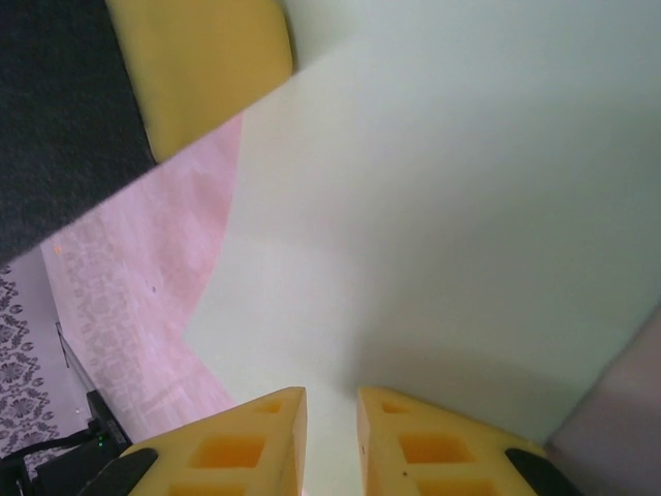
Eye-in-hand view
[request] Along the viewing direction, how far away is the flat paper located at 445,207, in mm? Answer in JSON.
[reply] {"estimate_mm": 70}
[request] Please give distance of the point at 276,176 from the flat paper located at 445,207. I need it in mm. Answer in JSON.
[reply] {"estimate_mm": 49}
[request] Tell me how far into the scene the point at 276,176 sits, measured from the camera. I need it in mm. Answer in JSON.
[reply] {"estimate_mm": 104}
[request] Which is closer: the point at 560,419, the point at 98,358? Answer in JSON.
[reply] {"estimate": "point at 560,419"}
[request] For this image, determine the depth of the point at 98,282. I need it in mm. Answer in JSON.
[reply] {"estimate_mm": 296}
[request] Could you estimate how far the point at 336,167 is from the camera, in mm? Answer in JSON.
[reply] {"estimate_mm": 88}
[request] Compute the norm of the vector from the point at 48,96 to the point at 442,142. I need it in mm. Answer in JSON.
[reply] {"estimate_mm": 57}
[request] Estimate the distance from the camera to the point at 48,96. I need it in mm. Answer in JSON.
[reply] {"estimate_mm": 50}
